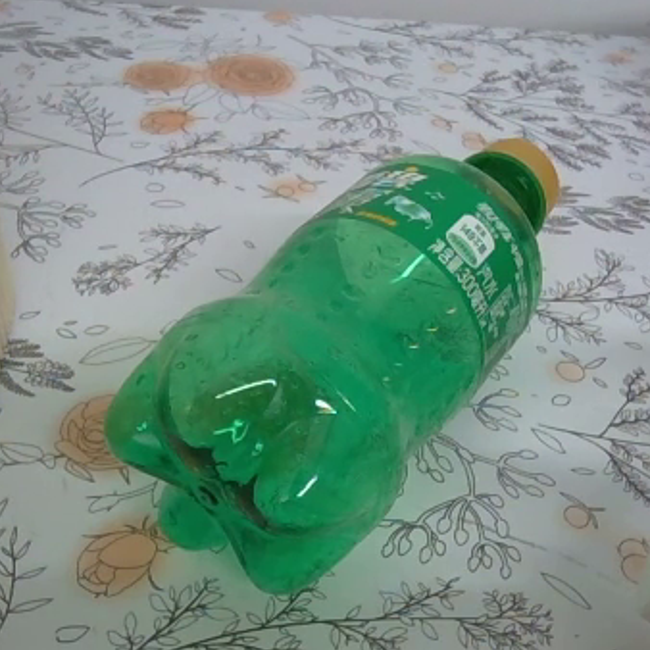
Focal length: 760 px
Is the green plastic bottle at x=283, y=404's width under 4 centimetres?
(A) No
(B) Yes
A
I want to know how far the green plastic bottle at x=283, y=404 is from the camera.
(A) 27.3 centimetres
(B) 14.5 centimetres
B
